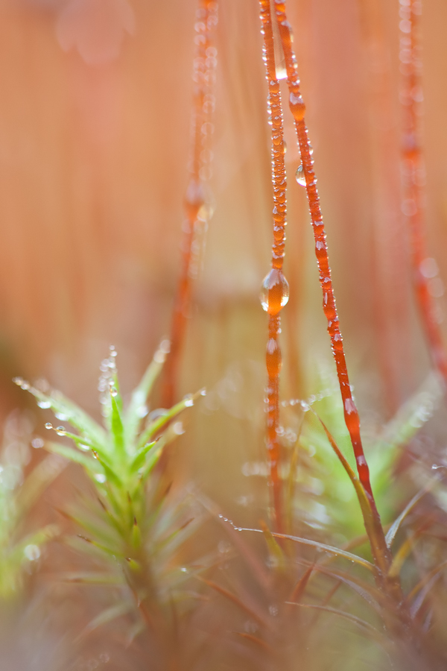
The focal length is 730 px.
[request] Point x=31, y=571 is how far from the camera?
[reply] 0.063 metres
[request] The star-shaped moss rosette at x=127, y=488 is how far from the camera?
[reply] 0.054 metres
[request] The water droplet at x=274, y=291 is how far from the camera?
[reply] 0.048 metres
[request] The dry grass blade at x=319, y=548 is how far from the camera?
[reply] 0.050 metres
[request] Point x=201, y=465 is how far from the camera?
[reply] 0.077 metres
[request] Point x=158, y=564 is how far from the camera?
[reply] 0.057 metres
